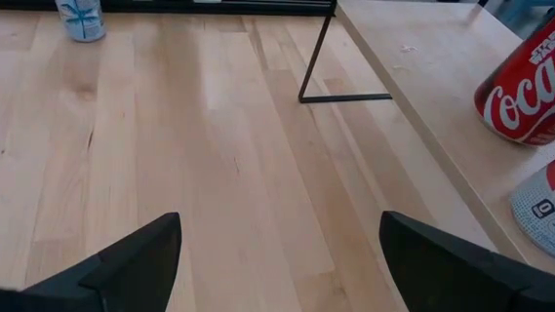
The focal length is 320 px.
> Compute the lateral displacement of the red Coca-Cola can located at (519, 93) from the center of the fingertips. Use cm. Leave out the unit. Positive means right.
17.4
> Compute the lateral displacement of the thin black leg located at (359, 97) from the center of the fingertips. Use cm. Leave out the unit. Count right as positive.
15.8
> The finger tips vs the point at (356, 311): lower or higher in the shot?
Higher
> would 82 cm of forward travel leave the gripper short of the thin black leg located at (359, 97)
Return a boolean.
False
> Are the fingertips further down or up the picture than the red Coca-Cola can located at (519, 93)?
Down
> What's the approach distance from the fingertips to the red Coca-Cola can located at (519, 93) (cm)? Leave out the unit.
12.4
